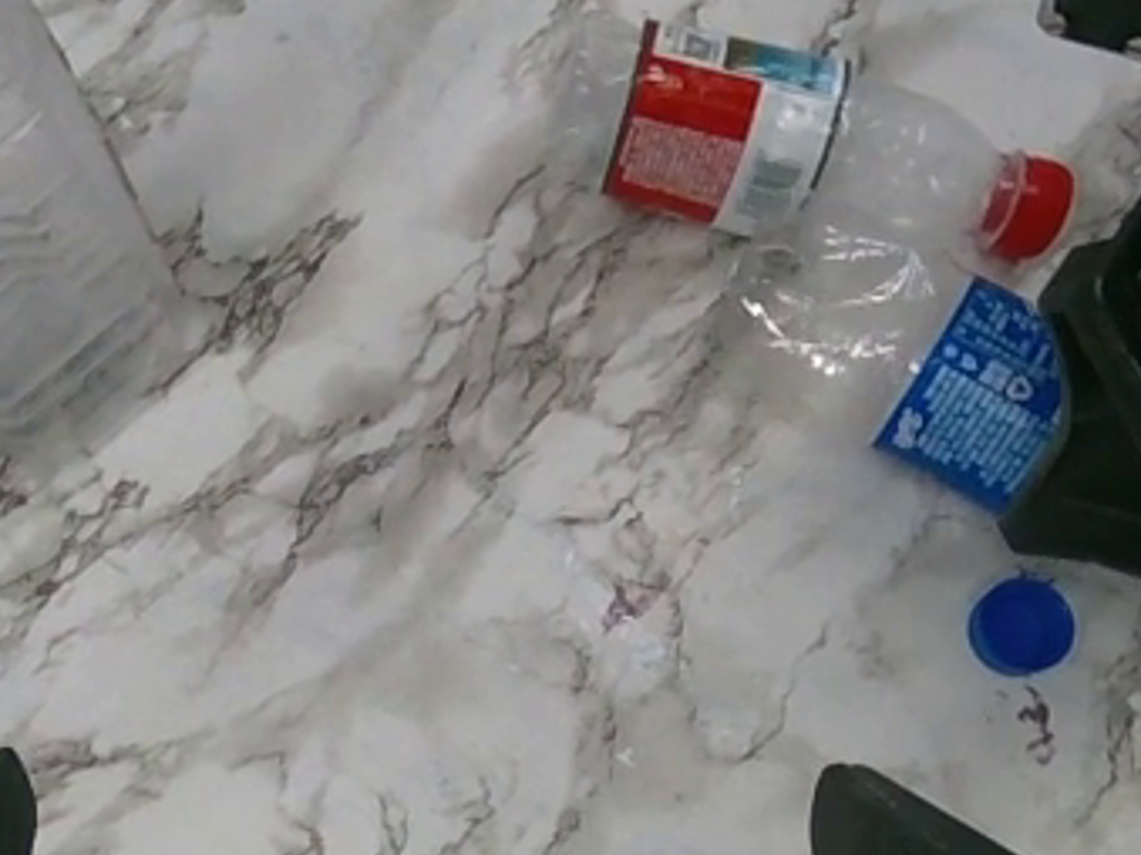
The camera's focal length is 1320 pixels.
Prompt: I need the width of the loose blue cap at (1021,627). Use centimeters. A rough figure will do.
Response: 3 centimeters.

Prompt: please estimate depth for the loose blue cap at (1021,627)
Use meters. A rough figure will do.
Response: 0.42 meters.

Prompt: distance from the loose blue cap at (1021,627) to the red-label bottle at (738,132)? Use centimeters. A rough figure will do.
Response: 18 centimeters.

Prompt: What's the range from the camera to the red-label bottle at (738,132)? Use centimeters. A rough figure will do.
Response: 41 centimeters.

